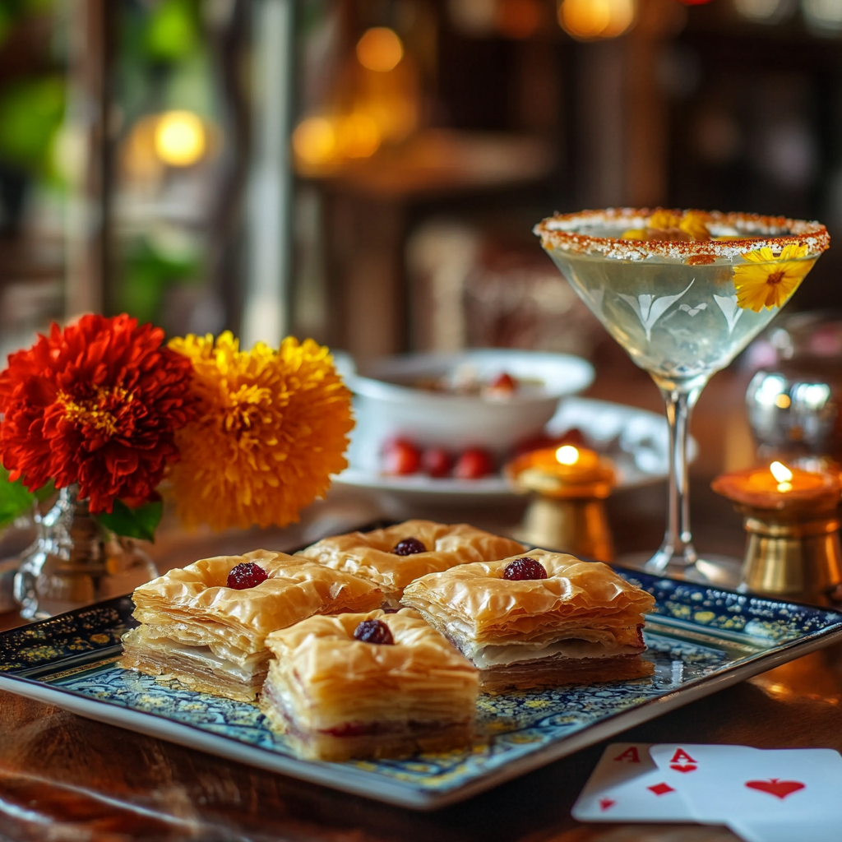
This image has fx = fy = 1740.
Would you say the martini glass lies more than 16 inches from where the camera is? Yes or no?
yes
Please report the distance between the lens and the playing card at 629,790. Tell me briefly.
The playing card at 629,790 sits 22.9 inches from the camera.
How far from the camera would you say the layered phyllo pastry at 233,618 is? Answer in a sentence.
Seen from the camera, the layered phyllo pastry at 233,618 lies at a depth of 24.6 inches.
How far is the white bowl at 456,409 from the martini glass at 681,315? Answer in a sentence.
The direct distance between the white bowl at 456,409 and the martini glass at 681,315 works out to 9.7 inches.
